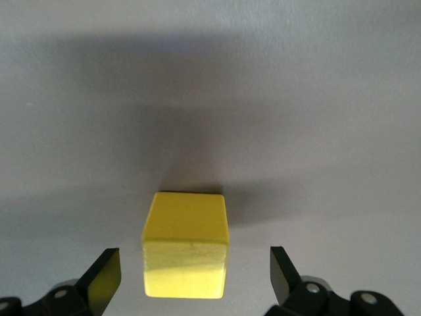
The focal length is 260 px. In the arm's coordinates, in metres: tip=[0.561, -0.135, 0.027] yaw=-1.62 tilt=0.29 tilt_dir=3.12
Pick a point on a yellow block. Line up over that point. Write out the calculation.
Yellow block: at (186, 245)
Spot straight below the gripper: (195, 251)
Gap right in the image ≈ -0.004 m
Gap up in the image ≈ 0.019 m
Image right, in the arm's axes = (cos(yaw), sin(yaw)) = (cos(-1.62), sin(-1.62)) = (-0.049, -0.999)
Image up, in the arm's axes = (-sin(yaw), cos(yaw)) = (0.999, -0.049)
Move = gap right × image right + gap up × image up = -0.004 × (-0.049, -0.999) + 0.019 × (0.999, -0.049) = (0.019, 0.003) m
New position = tip + move = (0.561, -0.135) + (0.019, 0.003) = (0.580, -0.132) m
Distance to move = √(0.019² + 0.003²) = 0.019 m
Lined up to begin with (within 0.02 m)? 0.019 < 0.02, so yes
